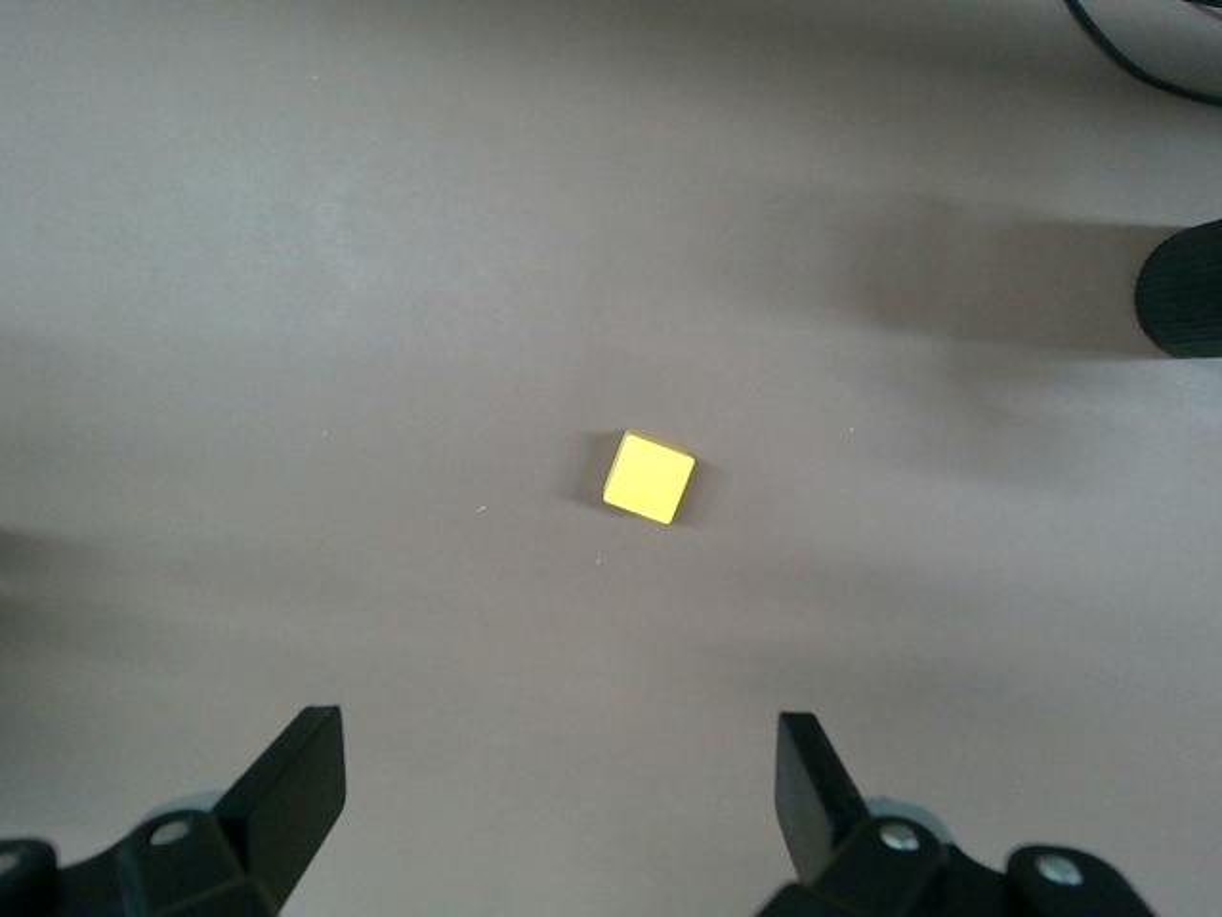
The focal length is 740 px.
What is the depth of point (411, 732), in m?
0.584
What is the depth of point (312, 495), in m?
0.560
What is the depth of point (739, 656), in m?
0.577
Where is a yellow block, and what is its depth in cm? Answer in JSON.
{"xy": [652, 472], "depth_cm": 51.1}
